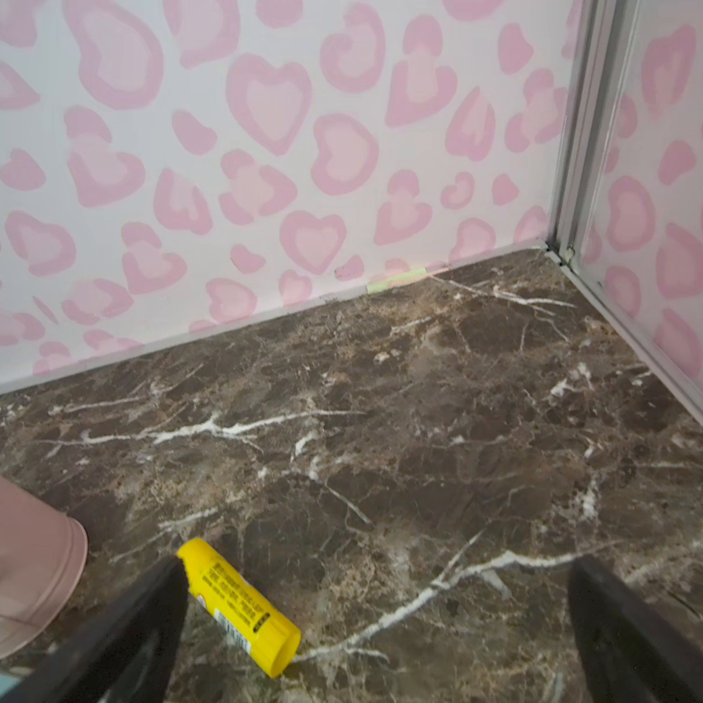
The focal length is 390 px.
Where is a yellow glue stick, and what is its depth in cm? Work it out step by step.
Pixel: (246, 616)
Opposite edges: (179, 548), (291, 660)
Apparent size = sqrt((291 - 179)^2 + (660 - 548)^2) = 158 px
Physical size ≈ 9.9 cm
Distance from the camera = focal length * physical size / apparent size = 390 * 9.9 / 158 = 24.4 cm
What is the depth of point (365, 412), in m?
0.347
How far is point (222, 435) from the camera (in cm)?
35.5
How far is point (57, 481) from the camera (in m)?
0.352
